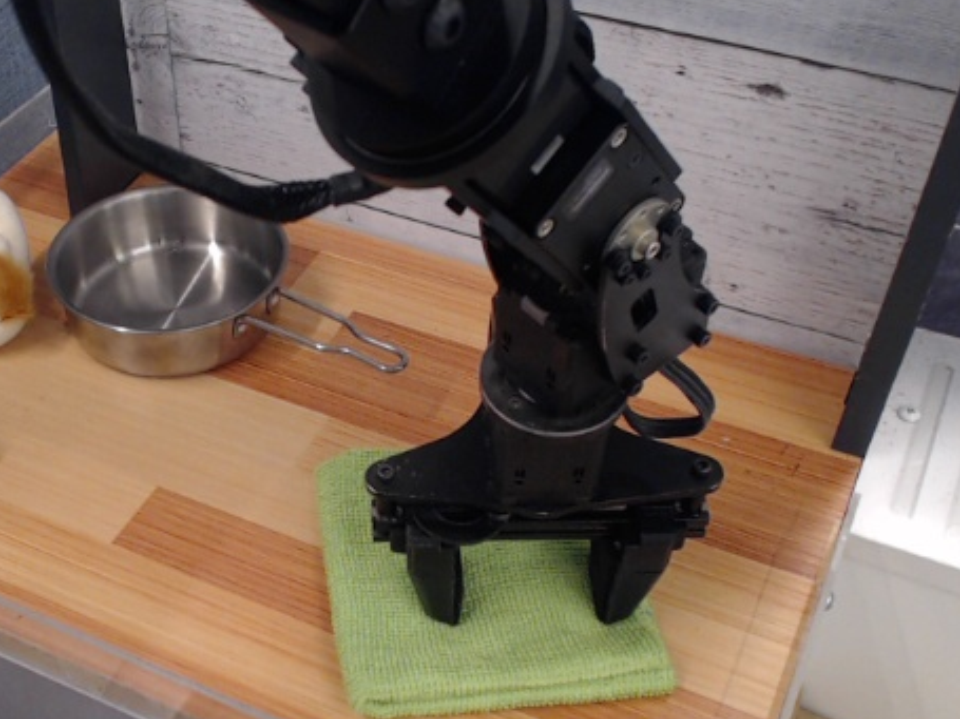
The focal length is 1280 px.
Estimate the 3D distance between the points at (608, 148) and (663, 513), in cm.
15.3
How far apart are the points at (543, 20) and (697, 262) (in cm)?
11.7
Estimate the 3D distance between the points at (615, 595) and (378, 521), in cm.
8.4
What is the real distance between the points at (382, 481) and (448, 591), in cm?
4.7
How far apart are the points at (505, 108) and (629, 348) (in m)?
0.099
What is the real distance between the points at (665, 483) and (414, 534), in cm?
7.4
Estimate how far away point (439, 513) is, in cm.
38.3
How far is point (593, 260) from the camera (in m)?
0.280
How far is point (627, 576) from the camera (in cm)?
39.2
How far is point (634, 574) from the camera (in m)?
0.391
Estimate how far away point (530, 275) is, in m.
0.317
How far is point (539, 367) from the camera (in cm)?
32.4
